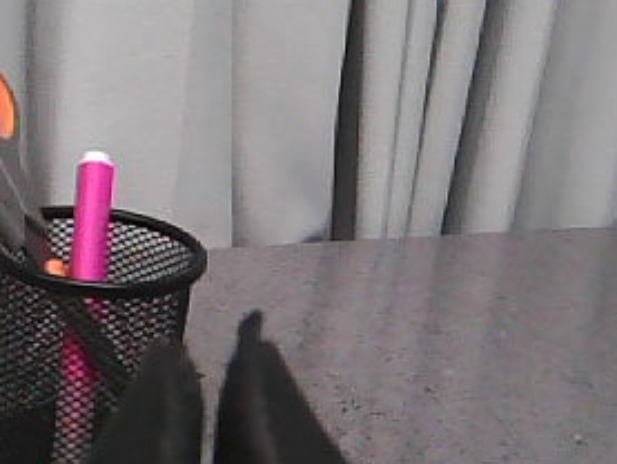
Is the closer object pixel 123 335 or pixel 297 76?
pixel 123 335

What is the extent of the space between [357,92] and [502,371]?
241 mm

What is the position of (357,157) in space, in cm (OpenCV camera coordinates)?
(3.5, -5.3, 78.8)

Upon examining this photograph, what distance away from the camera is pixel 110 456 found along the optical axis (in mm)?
89

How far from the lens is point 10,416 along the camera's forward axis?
0.433 metres

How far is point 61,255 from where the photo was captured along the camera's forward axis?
0.454 meters

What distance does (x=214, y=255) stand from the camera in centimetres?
70.5

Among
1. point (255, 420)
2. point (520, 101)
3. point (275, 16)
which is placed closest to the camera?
point (255, 420)

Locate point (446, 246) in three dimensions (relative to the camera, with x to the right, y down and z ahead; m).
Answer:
(0.096, 0.009, 0.790)

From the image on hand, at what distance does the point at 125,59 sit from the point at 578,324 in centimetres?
31.8

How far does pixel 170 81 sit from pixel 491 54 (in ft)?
0.894

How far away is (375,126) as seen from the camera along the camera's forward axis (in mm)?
772

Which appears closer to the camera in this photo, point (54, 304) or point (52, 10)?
point (54, 304)

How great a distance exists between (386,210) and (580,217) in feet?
0.659

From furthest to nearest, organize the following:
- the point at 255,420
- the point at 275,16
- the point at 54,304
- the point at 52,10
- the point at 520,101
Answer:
the point at 520,101 > the point at 275,16 > the point at 52,10 > the point at 54,304 > the point at 255,420

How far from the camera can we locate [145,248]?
1.523 feet

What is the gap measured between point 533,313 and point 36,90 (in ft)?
1.089

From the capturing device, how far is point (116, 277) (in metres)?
0.465

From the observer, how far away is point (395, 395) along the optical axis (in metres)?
0.567

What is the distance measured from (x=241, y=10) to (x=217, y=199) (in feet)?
0.412

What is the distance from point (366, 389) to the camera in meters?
0.570

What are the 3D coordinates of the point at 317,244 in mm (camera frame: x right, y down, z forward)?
(6, 8, 753)
